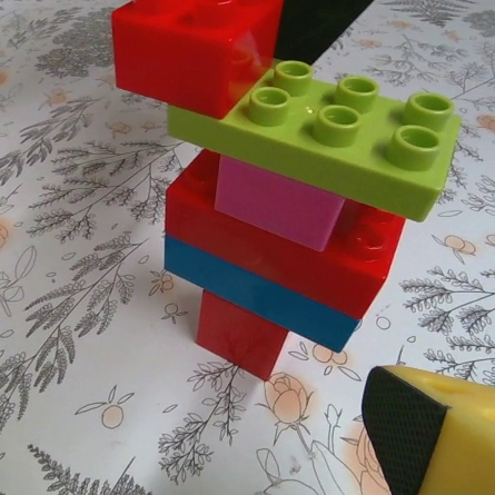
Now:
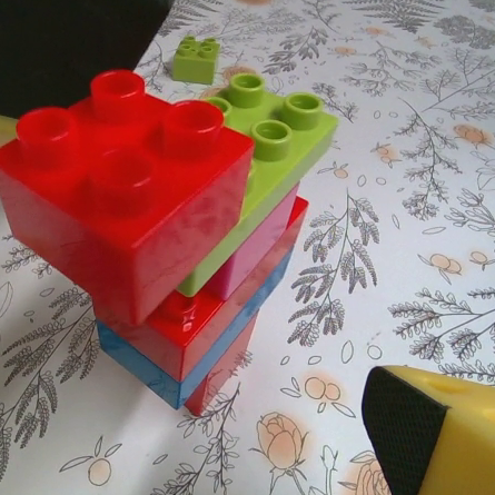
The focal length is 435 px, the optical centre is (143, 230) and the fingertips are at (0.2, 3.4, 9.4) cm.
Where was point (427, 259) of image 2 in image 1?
[442, 240]
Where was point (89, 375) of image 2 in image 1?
[106, 331]
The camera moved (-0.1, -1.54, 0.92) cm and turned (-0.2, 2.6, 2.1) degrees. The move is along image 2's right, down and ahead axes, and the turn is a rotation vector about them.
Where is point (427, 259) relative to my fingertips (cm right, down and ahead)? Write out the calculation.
In image 1: (442, 240)
Lens distortion: small
With the camera's turn undone = (442, 240) rotated by (0.2, -2.6, -2.1) degrees = (414, 228)
Shift in y = 228 - 259 = -31 px
Pixels from centre = 228 - 230 = -2 px
Depth = (focal length * move down - pixels from centre * move ahead) / shift = (435 * (-1.54) - (-2) * 0.92) / (-31) = (-669.9 - (-1.84)) / (-31) = -668.06 / (-31) = 21.6 cm
Right of the camera ~ 14.3 cm
Down from the camera ~ 1.4 cm
Offset = (right, down, depth) - fingertips = (14.3, 1.4, 21.6) - (0.2, 3.4, 9.4) = (14.1, -2.0, 12.2) cm
Between the fingers? no
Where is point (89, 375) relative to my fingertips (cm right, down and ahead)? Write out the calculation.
In image 1: (106, 331)
Lens distortion: small
With the camera's turn undone = (106, 331) rotated by (0.2, -2.6, -2.1) degrees = (90, 332)
Shift in y = 332 - 375 = -43 px
Pixels from centre = 332 - 230 = 102 px
Depth = (focal length * move down - pixels from centre * move ahead) / shift = (435 * (-1.54) - 102 * 0.92) / (-43) = (-669.9 - 93.84) / (-43) = -763.74 / (-43) = 17.8 cm
Right of the camera = (x - centre x) * depth / focal length = (89 - 143) * 17.8 / 435 = -2.2 cm
Down from the camera = (y - centre y) * depth / focal length = (375 - 230) * 17.8 / 435 = 5.9 cm
Offset = (right, down, depth) - fingertips = (-2.2, 5.9, 17.8) - (0.2, 3.4, 9.4) = (-2.4, 2.5, 8.4) cm
Between the fingers? no
